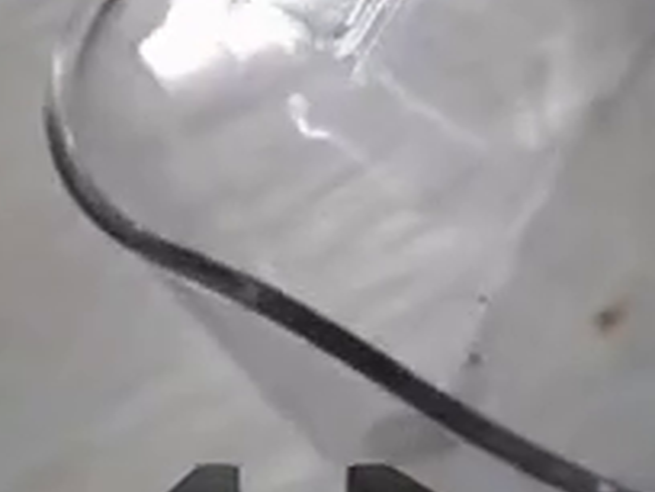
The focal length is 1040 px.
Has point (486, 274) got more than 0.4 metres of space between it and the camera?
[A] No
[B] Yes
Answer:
[A] No
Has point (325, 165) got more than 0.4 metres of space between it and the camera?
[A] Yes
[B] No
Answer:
[B] No
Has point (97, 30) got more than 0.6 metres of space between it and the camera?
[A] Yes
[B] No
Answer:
[B] No
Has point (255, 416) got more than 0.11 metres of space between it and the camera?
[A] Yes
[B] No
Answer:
[A] Yes
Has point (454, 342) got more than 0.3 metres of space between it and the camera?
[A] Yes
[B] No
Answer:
[B] No
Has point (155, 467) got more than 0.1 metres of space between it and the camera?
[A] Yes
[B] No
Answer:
[A] Yes
